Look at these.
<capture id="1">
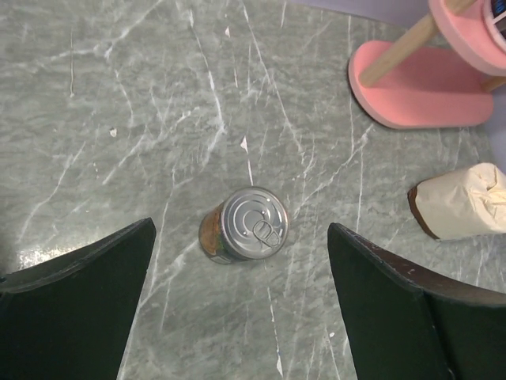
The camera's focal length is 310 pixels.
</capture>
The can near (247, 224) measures 7 cm across.
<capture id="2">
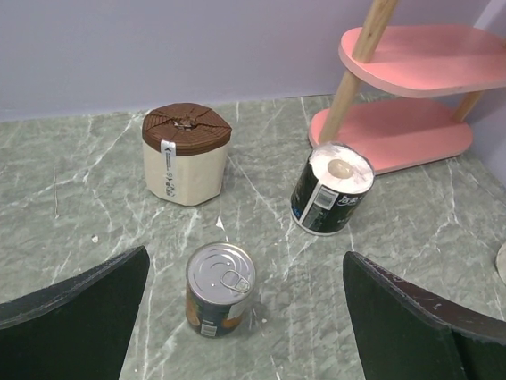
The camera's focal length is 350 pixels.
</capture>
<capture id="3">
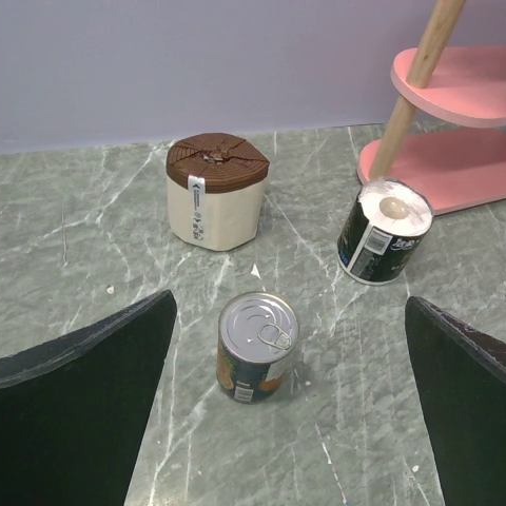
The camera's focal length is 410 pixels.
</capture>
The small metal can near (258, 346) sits 37 cm from the camera.
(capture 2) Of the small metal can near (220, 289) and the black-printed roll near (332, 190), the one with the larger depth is the black-printed roll.
